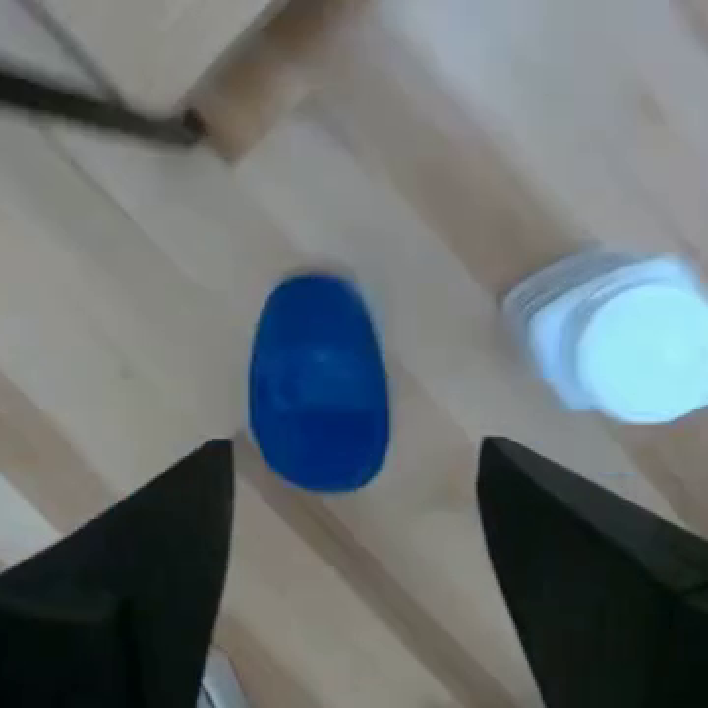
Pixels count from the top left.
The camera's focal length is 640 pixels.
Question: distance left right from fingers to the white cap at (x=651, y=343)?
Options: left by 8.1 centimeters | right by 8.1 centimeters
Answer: right by 8.1 centimeters

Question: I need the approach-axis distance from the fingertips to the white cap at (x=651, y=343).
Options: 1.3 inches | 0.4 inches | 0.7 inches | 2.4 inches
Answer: 2.4 inches

